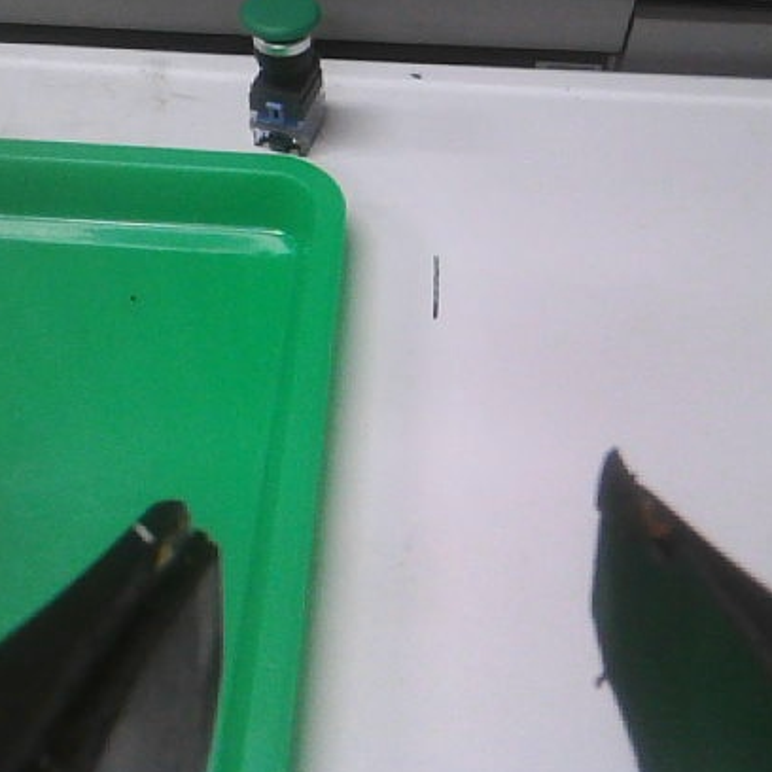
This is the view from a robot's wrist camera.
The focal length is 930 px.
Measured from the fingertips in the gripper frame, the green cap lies 5.3 cm left, 4.7 cm up and 36.2 cm forward.
